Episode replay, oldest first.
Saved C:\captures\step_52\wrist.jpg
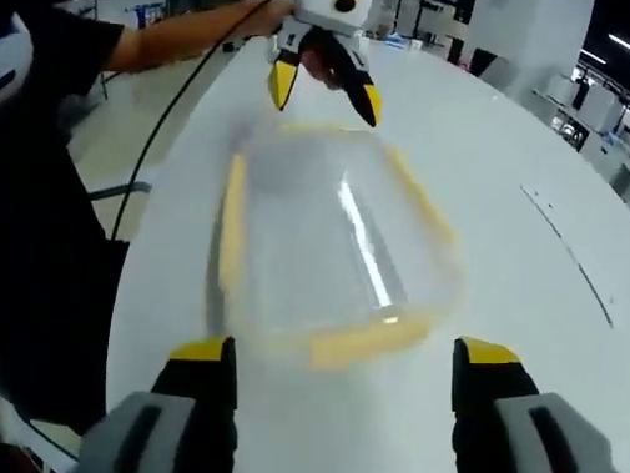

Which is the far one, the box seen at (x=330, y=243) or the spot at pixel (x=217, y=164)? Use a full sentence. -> Of the box seen at (x=330, y=243) and the spot at pixel (x=217, y=164), the one sitting further away is the spot at pixel (x=217, y=164).
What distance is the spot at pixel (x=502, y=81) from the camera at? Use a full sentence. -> The z-distance from the camera to the spot at pixel (x=502, y=81) is 125.7 centimeters.
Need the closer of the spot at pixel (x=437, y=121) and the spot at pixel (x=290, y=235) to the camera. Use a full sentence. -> Of the spot at pixel (x=437, y=121) and the spot at pixel (x=290, y=235), the lower depth value goes to the spot at pixel (x=290, y=235).
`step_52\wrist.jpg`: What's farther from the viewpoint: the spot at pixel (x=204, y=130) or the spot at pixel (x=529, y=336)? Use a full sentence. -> Between the spot at pixel (x=204, y=130) and the spot at pixel (x=529, y=336), the greater distance from the camera belongs to the spot at pixel (x=204, y=130).
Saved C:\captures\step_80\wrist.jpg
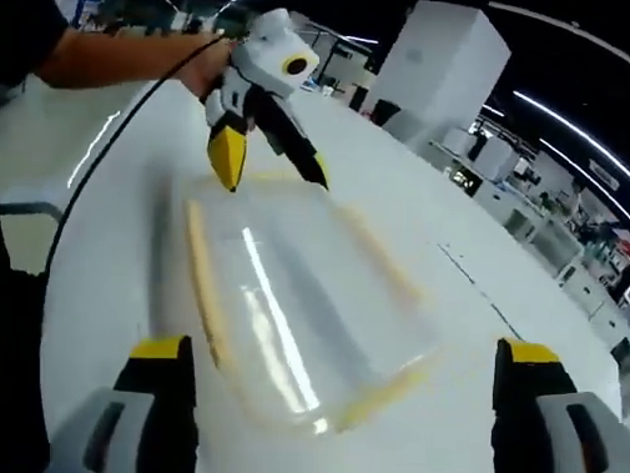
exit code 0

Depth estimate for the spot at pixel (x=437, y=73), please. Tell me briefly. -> The spot at pixel (x=437, y=73) sits 239.1 centimeters from the camera.
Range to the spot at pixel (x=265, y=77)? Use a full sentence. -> The estimated depth of the spot at pixel (x=265, y=77) from the camera is 22.5 centimeters.
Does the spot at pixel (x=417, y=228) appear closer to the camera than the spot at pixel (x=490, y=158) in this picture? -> yes
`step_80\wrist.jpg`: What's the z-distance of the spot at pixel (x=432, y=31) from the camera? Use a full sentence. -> Along the camera's viewing axis, the spot at pixel (x=432, y=31) is 234.2 centimeters out.
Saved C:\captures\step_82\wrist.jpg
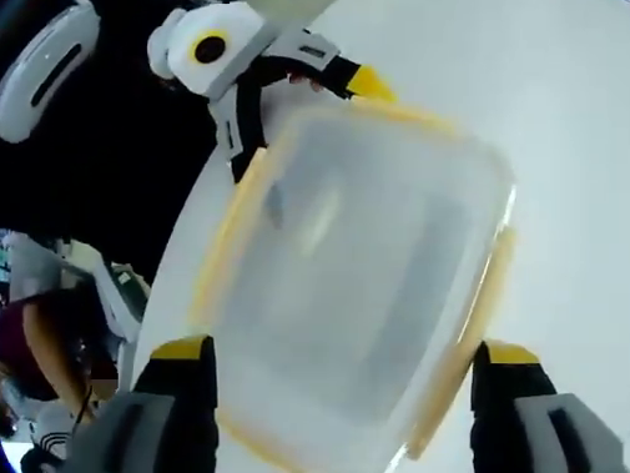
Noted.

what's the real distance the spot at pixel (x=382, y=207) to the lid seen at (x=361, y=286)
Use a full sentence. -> The spot at pixel (x=382, y=207) and the lid seen at (x=361, y=286) sit about 6.4 centimeters from each other.
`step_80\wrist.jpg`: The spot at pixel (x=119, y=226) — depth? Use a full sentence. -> The distance from the camera to the spot at pixel (x=119, y=226) is 21.8 centimeters.
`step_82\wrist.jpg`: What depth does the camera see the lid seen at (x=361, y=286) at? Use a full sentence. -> The range from the camera to the lid seen at (x=361, y=286) is 19.5 centimeters.
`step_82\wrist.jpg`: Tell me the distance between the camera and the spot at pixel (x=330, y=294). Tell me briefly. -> The depth of the spot at pixel (x=330, y=294) is 20.1 centimeters.
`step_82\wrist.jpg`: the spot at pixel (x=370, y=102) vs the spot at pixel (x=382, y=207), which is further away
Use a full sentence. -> Of the spot at pixel (x=370, y=102) and the spot at pixel (x=382, y=207), the one farther from the camera is the spot at pixel (x=382, y=207).
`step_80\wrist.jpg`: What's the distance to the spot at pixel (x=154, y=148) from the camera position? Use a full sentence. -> From the lens, the spot at pixel (x=154, y=148) is about 35.4 centimeters away.
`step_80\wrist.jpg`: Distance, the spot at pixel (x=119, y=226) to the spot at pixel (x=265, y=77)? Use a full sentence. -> The distance of the spot at pixel (x=119, y=226) from the spot at pixel (x=265, y=77) is about 21.1 centimeters.
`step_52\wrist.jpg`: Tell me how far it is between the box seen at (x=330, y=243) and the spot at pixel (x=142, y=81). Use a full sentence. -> Between the box seen at (x=330, y=243) and the spot at pixel (x=142, y=81), the distance is 464.6 centimeters.
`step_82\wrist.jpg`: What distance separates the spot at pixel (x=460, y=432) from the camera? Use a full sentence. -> From the lens, the spot at pixel (x=460, y=432) is about 13.9 centimeters away.
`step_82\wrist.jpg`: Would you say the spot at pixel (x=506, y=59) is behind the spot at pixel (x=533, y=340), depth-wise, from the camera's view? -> yes
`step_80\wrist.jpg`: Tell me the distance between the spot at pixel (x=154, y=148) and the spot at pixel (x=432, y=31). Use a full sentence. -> The Euclidean distance from the spot at pixel (x=154, y=148) to the spot at pixel (x=432, y=31) measures 358.5 centimeters.
